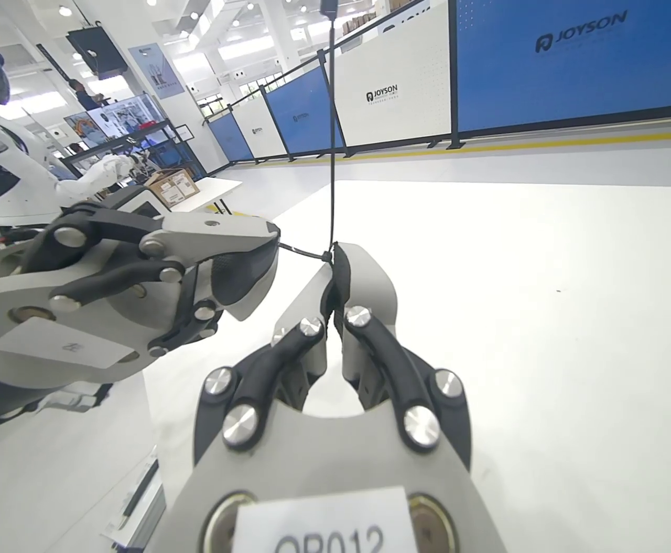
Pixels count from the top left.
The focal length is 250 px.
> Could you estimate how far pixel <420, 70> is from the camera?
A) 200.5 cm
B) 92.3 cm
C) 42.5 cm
A) 200.5 cm
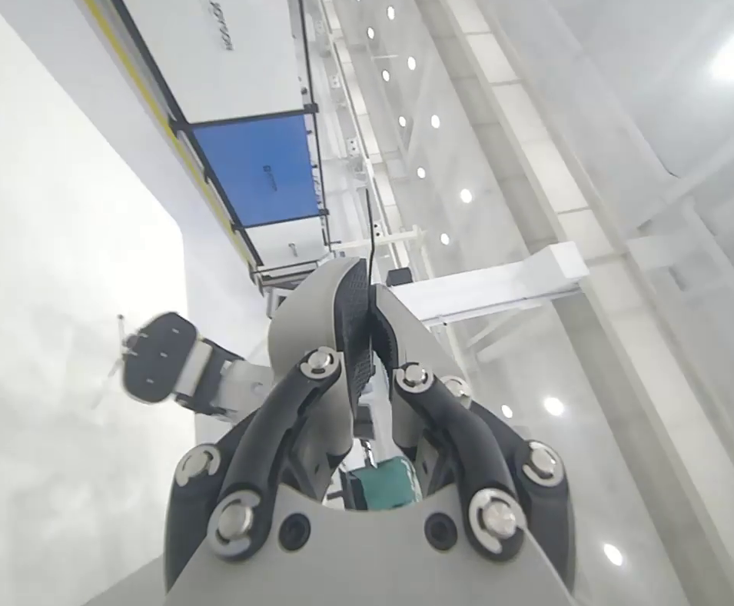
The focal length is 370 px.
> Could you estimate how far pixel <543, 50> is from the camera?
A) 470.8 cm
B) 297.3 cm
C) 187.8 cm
B) 297.3 cm
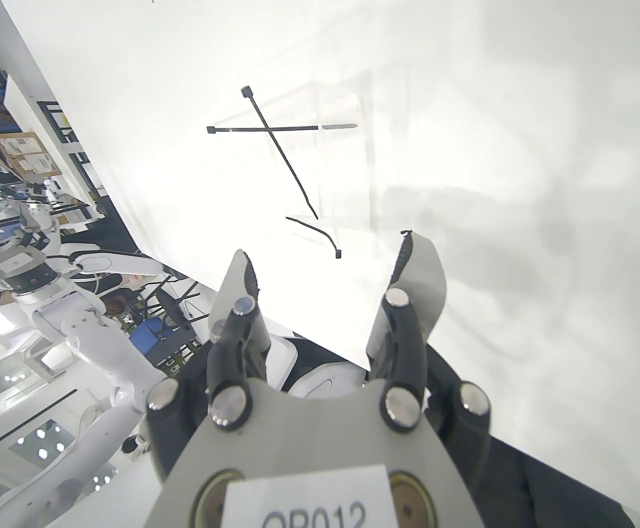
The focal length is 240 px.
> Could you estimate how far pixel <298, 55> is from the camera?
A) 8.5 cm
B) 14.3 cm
B) 14.3 cm
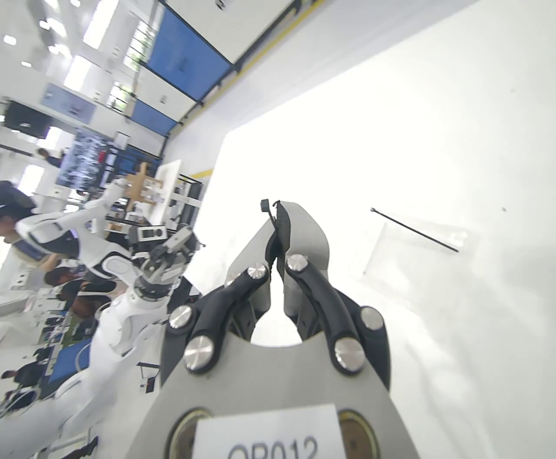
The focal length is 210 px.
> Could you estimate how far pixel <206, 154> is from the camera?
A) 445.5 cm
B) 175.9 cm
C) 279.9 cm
C) 279.9 cm
